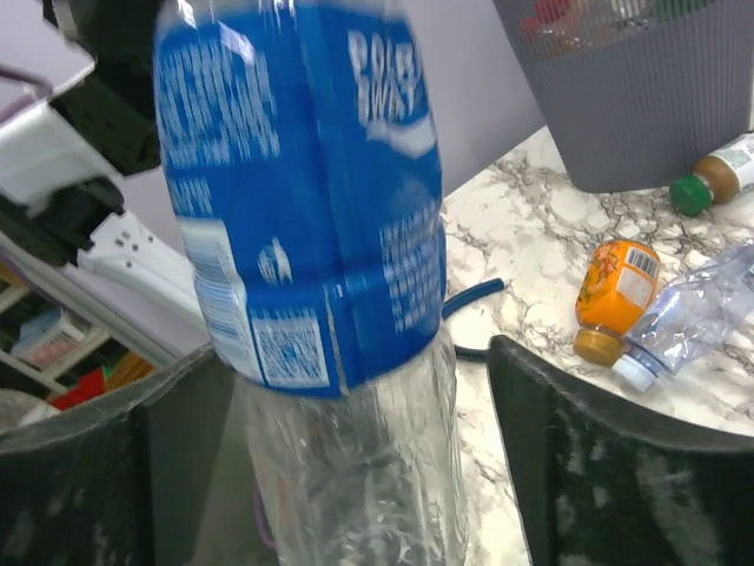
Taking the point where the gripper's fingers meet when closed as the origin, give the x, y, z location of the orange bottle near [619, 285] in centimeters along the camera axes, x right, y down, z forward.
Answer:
(22.6, -2.0, 27.5)
